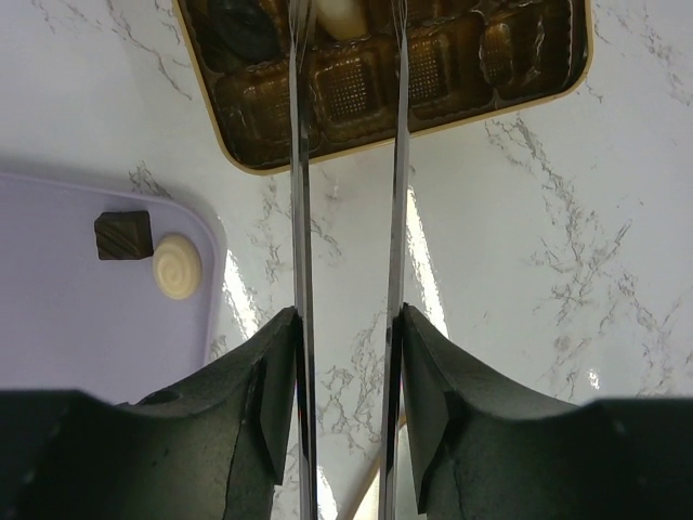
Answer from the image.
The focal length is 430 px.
**Question:** Would the lilac board at pixel <90, 324> get closer to the centre if the camera's view shifted left?
**Answer:** Yes.

**Question:** To slide the gold tin at pixel <494, 59> toward the centre of the photo, which side of it should you push on, right or left?
**Answer:** Right.

